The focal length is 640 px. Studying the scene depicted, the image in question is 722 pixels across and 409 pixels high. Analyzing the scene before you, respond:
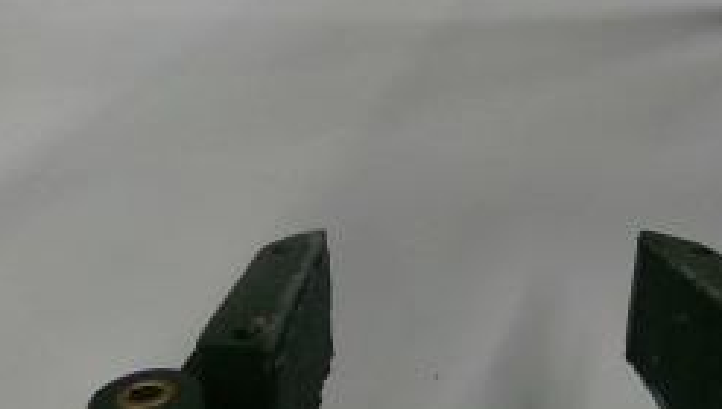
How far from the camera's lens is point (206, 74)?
0.801 ft

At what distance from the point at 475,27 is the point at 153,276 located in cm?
15.5

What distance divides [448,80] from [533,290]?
3.74 inches

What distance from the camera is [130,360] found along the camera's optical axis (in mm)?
164

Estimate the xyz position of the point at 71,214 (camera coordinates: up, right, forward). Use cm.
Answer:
(-0.3, -8.6, 20.1)

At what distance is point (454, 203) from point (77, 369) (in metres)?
0.111

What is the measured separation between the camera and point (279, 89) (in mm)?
236

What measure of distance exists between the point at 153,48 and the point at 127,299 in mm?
119

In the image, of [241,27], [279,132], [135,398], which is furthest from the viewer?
[241,27]

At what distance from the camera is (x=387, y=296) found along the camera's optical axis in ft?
0.561

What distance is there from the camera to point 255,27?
26.3cm

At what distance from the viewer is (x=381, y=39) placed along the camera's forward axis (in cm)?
25.3

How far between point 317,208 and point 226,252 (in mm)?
29

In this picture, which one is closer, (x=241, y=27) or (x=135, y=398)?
(x=135, y=398)

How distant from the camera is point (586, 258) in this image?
0.571ft

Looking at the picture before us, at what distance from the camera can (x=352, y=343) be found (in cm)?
16.2

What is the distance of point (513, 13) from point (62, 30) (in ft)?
0.594

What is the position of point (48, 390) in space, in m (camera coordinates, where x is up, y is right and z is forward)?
(-0.046, -0.076, 0.161)

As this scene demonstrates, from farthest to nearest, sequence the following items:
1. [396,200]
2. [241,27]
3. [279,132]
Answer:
1. [241,27]
2. [279,132]
3. [396,200]

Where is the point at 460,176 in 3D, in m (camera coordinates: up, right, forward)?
(0.009, 0.032, 0.199)

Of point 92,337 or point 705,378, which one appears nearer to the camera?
point 705,378

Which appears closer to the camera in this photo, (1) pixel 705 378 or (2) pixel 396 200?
(1) pixel 705 378

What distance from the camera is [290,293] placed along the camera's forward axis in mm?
83
